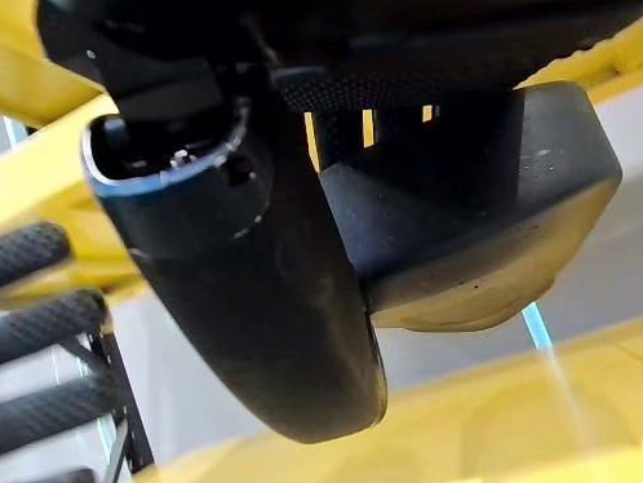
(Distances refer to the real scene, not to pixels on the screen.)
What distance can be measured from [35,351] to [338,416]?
100 millimetres

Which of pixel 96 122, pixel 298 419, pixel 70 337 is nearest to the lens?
pixel 96 122

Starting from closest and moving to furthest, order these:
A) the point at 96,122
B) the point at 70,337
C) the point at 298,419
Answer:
the point at 96,122, the point at 298,419, the point at 70,337

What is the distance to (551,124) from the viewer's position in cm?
7.5

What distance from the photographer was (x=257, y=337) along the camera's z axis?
7.0cm

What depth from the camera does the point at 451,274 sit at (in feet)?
0.266

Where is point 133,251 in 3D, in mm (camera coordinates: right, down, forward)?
(-28, 2, 61)

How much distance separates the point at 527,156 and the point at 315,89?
1.79 inches

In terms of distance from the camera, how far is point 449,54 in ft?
0.174

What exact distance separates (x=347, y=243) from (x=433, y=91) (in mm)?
39

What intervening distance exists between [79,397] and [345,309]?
99 mm

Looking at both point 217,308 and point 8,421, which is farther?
point 8,421

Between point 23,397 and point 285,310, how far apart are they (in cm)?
10.2

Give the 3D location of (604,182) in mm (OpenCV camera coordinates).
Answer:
(56, -12, 73)

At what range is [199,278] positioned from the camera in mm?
62

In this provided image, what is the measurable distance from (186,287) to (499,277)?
0.213 feet

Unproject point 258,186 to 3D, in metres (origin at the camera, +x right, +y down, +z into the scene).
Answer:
(-0.009, -0.008, 0.058)

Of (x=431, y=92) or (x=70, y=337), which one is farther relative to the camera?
(x=70, y=337)

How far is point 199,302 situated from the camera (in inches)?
2.53

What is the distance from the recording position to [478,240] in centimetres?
7.6

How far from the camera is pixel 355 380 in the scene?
0.081 metres

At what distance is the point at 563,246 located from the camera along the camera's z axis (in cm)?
8.4

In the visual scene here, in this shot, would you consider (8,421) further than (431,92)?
Yes
